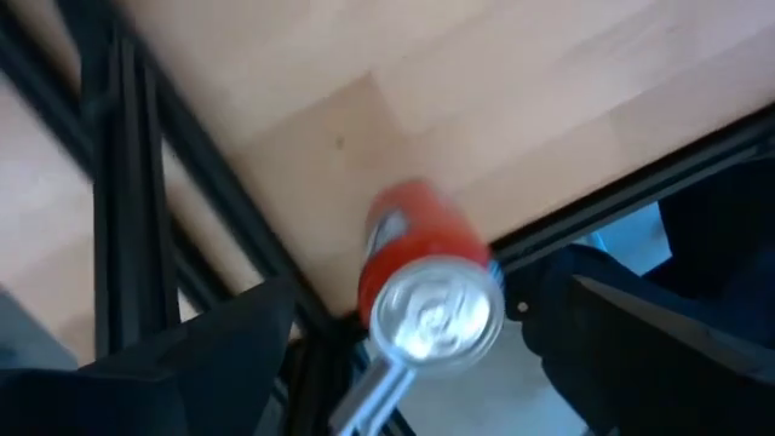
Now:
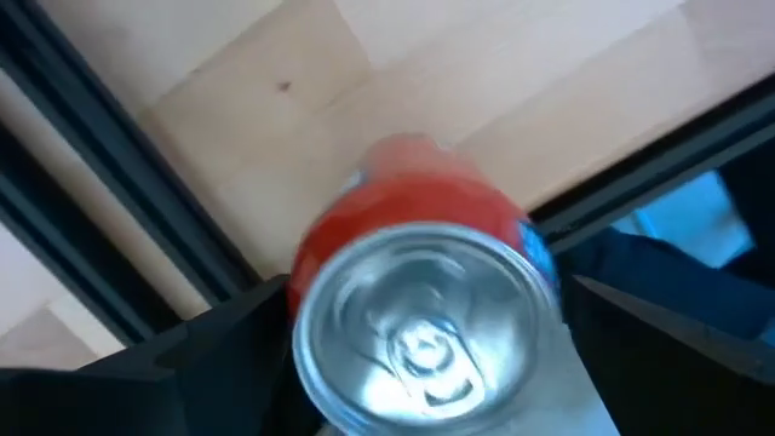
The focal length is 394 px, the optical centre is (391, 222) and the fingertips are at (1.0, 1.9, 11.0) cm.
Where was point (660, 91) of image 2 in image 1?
[593, 163]
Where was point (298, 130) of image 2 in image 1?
[346, 172]
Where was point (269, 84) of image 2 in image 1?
[329, 140]
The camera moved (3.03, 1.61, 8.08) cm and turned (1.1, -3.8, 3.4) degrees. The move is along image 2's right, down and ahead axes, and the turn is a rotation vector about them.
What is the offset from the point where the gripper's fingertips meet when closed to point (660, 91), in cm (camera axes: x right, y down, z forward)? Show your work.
In image 1: (593, 163)
Lens distortion: small
Without the rotation = (593, 163) rotated by (-1.1, 3.8, -3.4) degrees = (623, 156)
Shift in y = 156 - 91 = 65 px
Pixels from centre = 156 - 222 = -66 px
Depth = (focal length * move down - pixels from centre * move ahead) / shift = (394 * 1.61 - (-66) * 8.08) / 65 = (634.34 - (-533.28)) / 65 = 1167.62 / 65 = 18.0 cm
Right of the camera ≈ 12.5 cm
Down from the camera ≈ -6.1 cm
Offset = (right, down, depth) - fingertips = (12.5, -6.1, 18.0) - (1.0, 1.9, 11.0) = (11.5, -8.0, 7.0) cm
Is that point where the fingertips would close? no
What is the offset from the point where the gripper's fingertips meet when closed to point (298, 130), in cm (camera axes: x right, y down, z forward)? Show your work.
In image 1: (346, 172)
Lens distortion: small
Without the rotation = (346, 172) rotated by (-1.1, 3.8, -3.4) degrees = (370, 182)
Shift in x = 370 - 298 = 72 px
Pixels from centre = 370 - 391 = -21 px
Depth = (focal length * move right - pixels from centre * move ahead) / shift = (394 * 3.03 - (-21) * 8.08) / 72 = (1193.82 - (-169.68)) / 72 = 1363.5 / 72 = 18.9 cm
Right of the camera = (x - centre x) * depth / focal length = (298 - 391) * 18.9 / 394 = -4.5 cm
Down from the camera = (y - centre y) * depth / focal length = (130 - 222) * 18.9 / 394 = -4.4 cm
Offset = (right, down, depth) - fingertips = (-4.5, -4.4, 18.9) - (1.0, 1.9, 11.0) = (-5.5, -6.3, 7.9) cm
Is that point where the fingertips would close? no
